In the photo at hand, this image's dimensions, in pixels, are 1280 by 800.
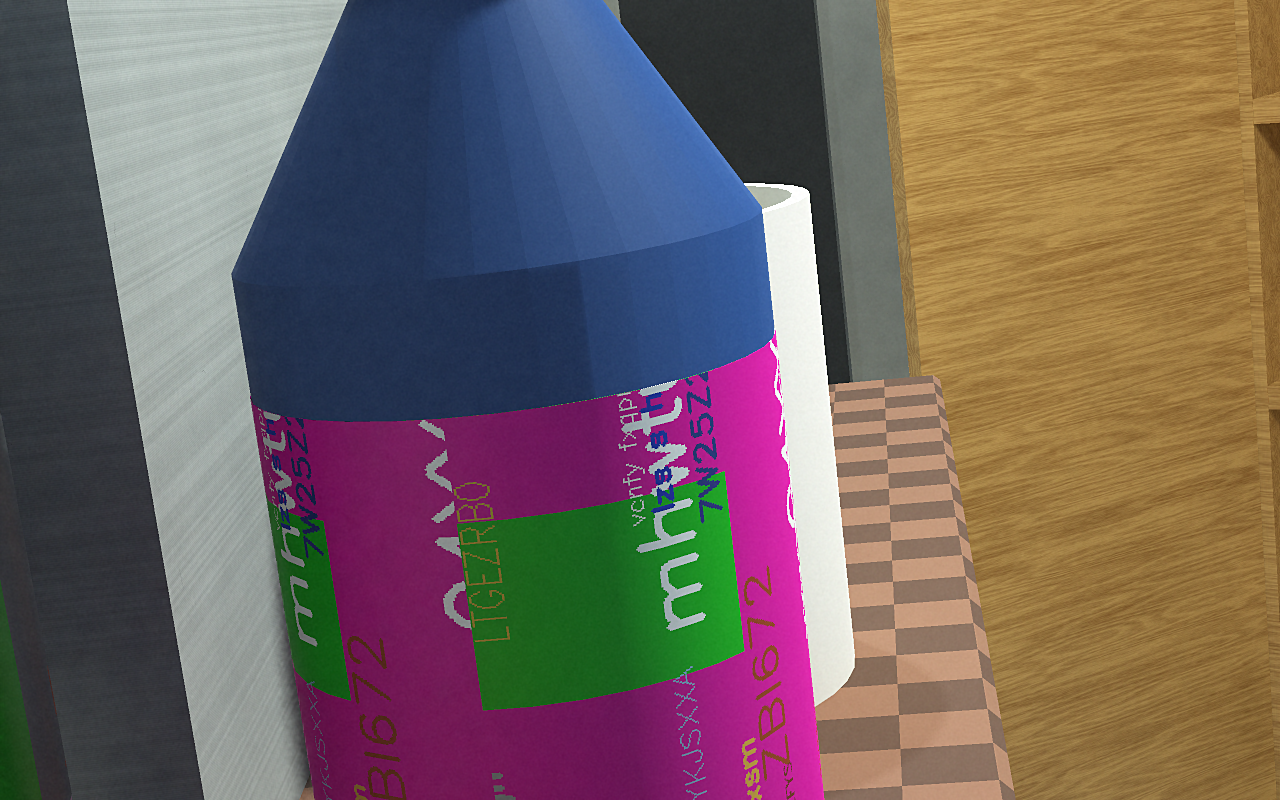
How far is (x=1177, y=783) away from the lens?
4.833 feet

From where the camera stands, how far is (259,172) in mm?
351

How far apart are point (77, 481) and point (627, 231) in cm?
9.8

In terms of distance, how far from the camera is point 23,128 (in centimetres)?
24.8

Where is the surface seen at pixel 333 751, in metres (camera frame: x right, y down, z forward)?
(-0.034, 0.039, 0.216)

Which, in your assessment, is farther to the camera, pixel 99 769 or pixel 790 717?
pixel 99 769

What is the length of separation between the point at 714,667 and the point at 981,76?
114.5 cm

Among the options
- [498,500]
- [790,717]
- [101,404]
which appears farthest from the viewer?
[101,404]

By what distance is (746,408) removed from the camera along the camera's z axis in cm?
21.0

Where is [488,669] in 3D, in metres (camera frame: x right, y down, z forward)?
(-0.016, 0.028, 0.202)

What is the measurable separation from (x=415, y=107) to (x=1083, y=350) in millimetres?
1223

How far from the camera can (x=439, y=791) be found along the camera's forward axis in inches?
8.13

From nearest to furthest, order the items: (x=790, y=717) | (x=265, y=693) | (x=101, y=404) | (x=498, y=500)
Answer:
(x=498, y=500) → (x=790, y=717) → (x=101, y=404) → (x=265, y=693)

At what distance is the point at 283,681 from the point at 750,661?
133 millimetres

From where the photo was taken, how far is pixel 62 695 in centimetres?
26.3

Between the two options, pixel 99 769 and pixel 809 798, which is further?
pixel 99 769

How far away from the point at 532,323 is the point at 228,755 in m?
0.12

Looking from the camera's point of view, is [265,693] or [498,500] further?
[265,693]

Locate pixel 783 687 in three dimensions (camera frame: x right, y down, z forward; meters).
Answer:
(0.016, 0.032, 0.218)

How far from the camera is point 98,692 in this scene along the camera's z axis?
10.36 inches

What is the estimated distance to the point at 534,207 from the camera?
19.6cm

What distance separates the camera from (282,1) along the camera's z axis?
39.4cm

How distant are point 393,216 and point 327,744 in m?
0.06
